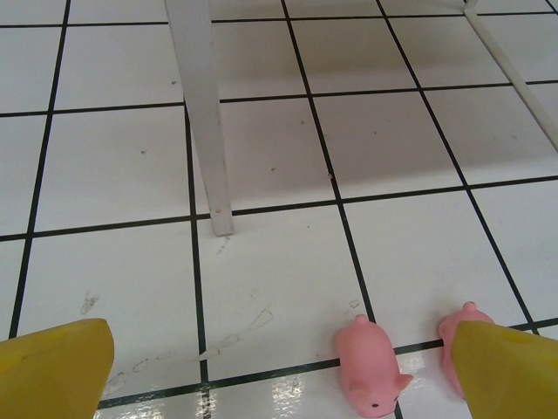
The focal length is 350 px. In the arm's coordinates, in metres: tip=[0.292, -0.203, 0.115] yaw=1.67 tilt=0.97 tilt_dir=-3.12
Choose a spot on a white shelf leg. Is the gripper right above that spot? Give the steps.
White shelf leg: at (204, 113)
Spot straight below the gripper: (258, 368)
Error right in the picture ≈ -0.028 m
Error up in the picture ≈ 0.077 m
Picture right, in the arm's axes = (cos(yaw), sin(yaw)) = (cos(1.67), sin(1.67)) = (-0.099, 0.995)
Picture up, in the arm's axes = (-sin(yaw), cos(yaw)) = (-0.995, -0.099)
Move = error right × picture right + error up × picture up = -0.028 × (-0.099, 0.995) + 0.077 × (-0.995, -0.099) = (-0.074, -0.035) m
Goal = tip + move = (0.292, -0.203) + (-0.074, -0.035) = (0.218, -0.238) m
Distance to move = √((-0.074)² + (-0.035)²) = 0.082 m
Lined up (within 0.02 m)? 0.082 ≥ 0.02, so no
